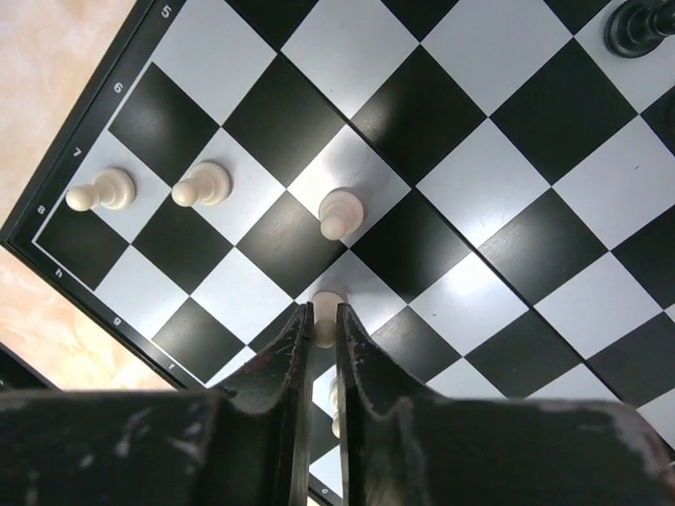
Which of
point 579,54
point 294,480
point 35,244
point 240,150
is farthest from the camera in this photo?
point 35,244

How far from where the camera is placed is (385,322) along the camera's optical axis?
163mm

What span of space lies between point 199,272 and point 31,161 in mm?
93

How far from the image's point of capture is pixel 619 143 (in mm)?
129

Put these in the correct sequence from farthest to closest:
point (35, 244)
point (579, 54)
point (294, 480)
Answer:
point (35, 244) > point (579, 54) > point (294, 480)

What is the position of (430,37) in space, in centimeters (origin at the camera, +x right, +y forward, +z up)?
(2.9, 12.6, 6.7)

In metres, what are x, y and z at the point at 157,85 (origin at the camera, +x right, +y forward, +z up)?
(-0.063, 0.144, 0.060)

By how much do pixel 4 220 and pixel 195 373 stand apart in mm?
115

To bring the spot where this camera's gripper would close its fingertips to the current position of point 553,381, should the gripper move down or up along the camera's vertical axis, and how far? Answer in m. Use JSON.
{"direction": "down", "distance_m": 0.029}

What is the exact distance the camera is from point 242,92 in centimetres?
14.0

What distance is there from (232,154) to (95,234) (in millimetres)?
71

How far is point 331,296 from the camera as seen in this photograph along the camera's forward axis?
0.528 feet

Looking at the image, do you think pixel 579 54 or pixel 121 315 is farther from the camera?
pixel 121 315

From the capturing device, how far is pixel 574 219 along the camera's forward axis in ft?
0.457

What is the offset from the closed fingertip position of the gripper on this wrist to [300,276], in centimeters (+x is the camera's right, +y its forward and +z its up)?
(-1.1, 1.2, 1.2)

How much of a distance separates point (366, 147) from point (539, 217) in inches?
2.51

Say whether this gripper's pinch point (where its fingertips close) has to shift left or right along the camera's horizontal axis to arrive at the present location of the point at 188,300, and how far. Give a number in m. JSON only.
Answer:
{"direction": "left", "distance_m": 0.059}

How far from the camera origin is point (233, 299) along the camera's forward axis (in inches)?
6.68

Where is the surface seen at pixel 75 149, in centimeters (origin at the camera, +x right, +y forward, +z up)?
(-10.0, 15.7, 4.1)

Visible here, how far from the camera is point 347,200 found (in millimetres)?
144

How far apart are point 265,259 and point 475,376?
96mm

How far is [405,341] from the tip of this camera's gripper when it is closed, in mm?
37

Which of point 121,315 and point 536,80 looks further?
point 121,315

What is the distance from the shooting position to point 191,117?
0.146 metres

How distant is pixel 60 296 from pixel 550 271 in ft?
0.725

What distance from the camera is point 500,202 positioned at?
0.141 meters

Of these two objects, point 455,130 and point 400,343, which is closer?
point 455,130
